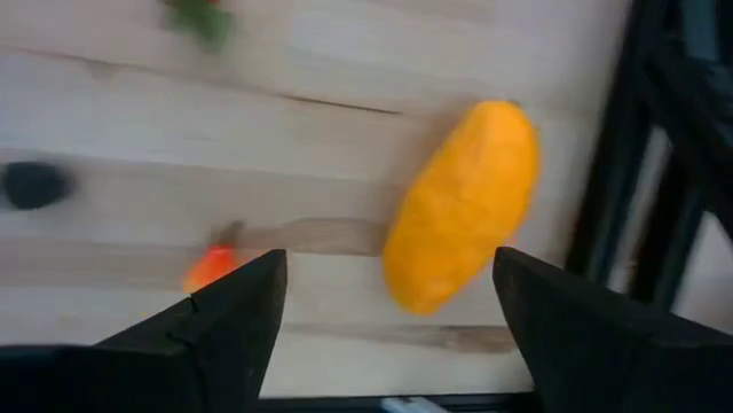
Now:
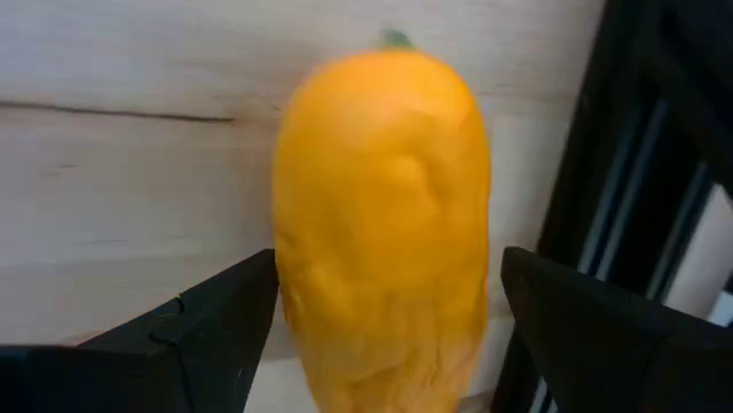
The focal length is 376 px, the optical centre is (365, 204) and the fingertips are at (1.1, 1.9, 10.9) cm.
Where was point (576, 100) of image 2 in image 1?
[599, 115]
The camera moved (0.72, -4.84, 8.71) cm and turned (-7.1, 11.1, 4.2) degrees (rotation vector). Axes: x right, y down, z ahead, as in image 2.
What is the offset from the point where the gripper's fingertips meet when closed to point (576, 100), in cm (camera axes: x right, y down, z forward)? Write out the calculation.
Match in image 1: (599, 115)
Lens distortion: small
Corrected for the turn = (599, 115) rotated by (7.1, -11.1, -4.2) degrees = (506, 61)
Disparity in x = 506 − 576 = -70 px
Pixels from centre = 506 − 365 = 141 px
Depth = (focal length × move right − pixels from centre × move ahead) ÷ disparity = (376 × 0.72 − 141 × 8.71) ÷ (-70) = (270.72 − 1228.11) ÷ (-70) = -957.39 ÷ (-70) = 13.7 cm
Right of the camera = (x − centre x) × depth ÷ focal length = (576 − 365) × 13.7 ÷ 376 = 7.7 cm
Down from the camera = (y − centre y) × depth ÷ focal length = (100 − 204) × 13.7 ÷ 376 = -3.8 cm
From the fingertips = (right, down, depth) − fingertips = (7.7, -3.8, 13.7) − (1.1, 1.9, 10.9) = (6.6, -5.7, 2.8) cm
Would the fingertips close on that exact spot? no
